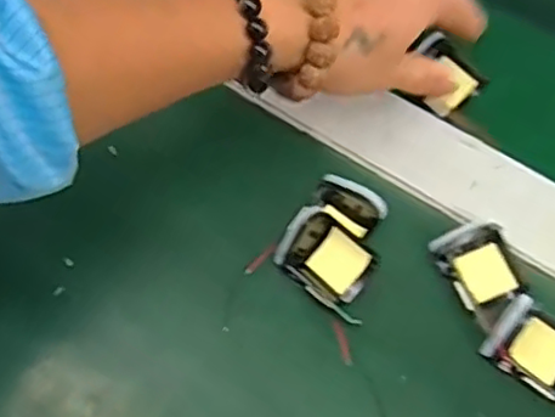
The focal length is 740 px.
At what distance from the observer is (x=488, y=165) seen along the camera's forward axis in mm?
414

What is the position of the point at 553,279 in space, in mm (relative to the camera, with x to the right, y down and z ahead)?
(142, 36, 394)

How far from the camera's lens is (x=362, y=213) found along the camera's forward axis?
39.0 cm

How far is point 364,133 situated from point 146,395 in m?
0.184

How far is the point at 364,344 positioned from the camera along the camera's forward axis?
369 millimetres

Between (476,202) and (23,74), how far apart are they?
25.8 cm

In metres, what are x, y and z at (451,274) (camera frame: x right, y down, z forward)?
(0.087, 0.033, 0.383)

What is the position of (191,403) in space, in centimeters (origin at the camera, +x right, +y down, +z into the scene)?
(-4.1, 9.3, 35.4)

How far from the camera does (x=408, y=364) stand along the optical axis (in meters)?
0.369

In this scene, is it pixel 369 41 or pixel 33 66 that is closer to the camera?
pixel 33 66

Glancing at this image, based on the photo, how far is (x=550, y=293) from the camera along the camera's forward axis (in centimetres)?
39.0

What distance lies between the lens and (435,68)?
400 mm

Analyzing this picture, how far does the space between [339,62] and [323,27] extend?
0.095ft

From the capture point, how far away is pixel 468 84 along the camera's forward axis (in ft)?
1.433

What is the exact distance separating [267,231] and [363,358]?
78mm

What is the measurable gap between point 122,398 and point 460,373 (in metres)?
0.165

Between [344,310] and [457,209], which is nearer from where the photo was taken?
[344,310]

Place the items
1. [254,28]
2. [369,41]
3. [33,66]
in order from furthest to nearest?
[369,41] > [254,28] > [33,66]

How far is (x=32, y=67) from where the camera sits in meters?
0.254

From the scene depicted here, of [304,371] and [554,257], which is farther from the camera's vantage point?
[554,257]

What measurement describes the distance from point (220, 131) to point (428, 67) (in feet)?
0.381

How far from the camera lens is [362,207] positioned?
0.390 metres

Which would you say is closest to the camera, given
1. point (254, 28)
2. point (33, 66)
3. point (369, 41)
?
point (33, 66)
